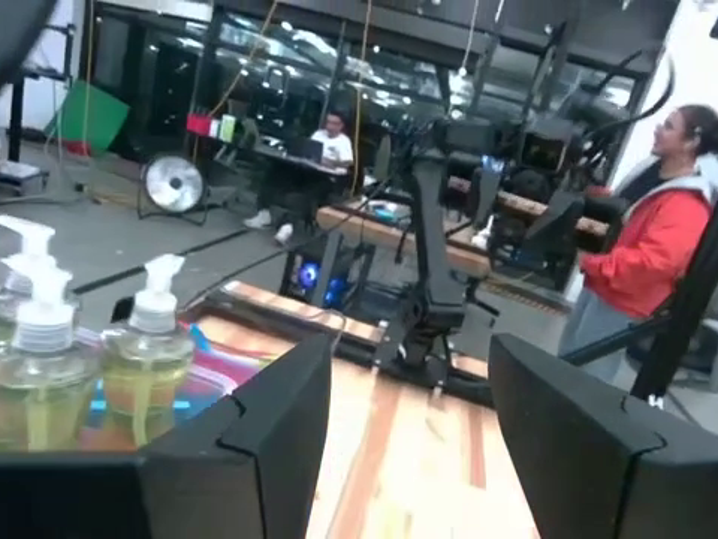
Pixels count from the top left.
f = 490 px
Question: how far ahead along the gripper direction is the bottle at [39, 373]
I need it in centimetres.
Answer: Around 14.8 cm forward.

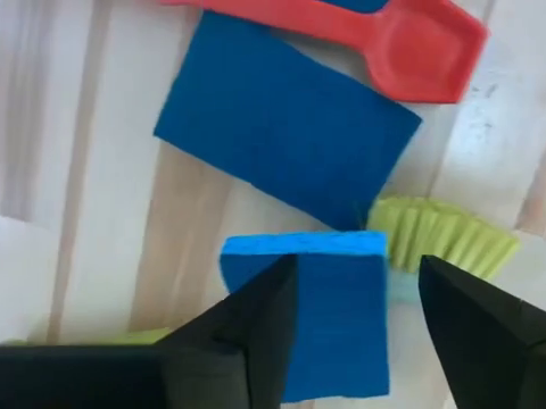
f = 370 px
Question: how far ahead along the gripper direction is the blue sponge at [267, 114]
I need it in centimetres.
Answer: Around 7.5 cm forward.

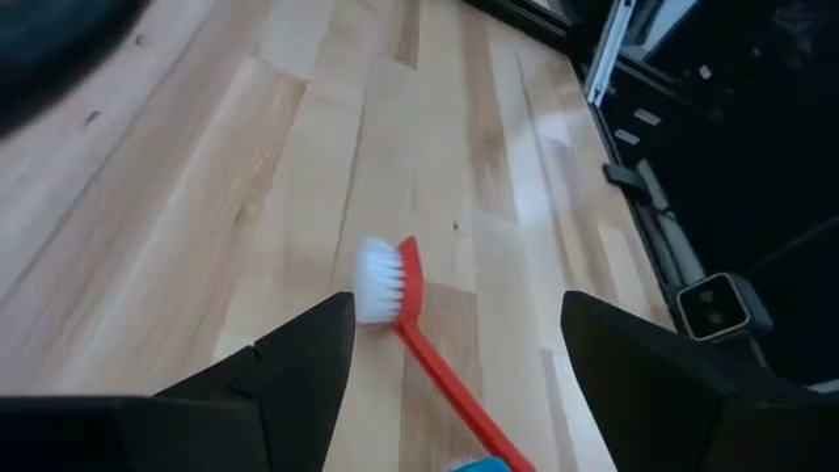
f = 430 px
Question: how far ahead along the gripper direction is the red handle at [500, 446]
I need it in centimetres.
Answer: Around 5.2 cm forward.

